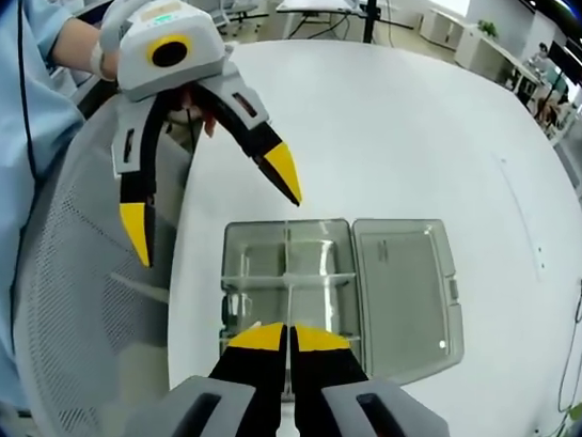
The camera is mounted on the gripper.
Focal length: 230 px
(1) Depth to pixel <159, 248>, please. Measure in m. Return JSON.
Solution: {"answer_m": 0.261}
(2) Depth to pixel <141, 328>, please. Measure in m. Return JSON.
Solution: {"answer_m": 0.213}
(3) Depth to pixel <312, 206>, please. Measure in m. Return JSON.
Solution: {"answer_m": 0.263}
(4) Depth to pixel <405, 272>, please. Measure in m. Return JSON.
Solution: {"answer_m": 0.199}
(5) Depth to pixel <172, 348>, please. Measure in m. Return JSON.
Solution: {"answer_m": 0.192}
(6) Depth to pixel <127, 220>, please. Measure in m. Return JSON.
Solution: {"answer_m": 0.127}
